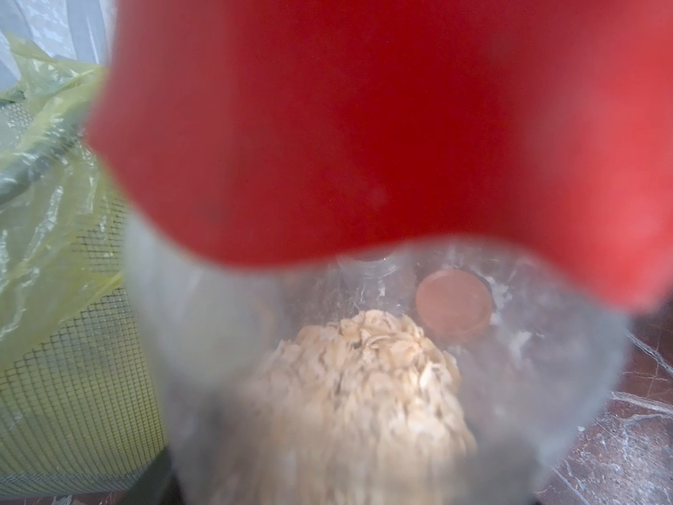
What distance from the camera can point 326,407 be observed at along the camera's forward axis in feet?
0.208

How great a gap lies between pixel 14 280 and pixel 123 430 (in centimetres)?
13.6

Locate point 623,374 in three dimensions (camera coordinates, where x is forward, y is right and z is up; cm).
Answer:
(25.6, 26.3, -10.4)

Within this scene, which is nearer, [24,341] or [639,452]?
[24,341]

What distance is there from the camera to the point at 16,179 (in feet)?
0.375

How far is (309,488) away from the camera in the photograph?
0.198ft

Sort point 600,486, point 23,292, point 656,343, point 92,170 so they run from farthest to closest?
point 656,343 → point 600,486 → point 92,170 → point 23,292

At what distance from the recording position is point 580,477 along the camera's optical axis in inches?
8.87

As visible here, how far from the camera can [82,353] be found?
0.155 meters

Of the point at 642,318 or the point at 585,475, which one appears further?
the point at 642,318

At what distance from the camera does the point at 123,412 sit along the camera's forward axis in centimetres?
19.0

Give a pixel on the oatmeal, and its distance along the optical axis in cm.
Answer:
[356,394], 7.0 cm

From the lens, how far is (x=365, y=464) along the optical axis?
7.0 cm

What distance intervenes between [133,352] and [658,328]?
44.9 cm

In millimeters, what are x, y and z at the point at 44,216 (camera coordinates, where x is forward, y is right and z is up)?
(119, -122, 14)

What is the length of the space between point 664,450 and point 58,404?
42.5cm

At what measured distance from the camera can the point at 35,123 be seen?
0.132 metres

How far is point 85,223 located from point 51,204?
1.8 cm
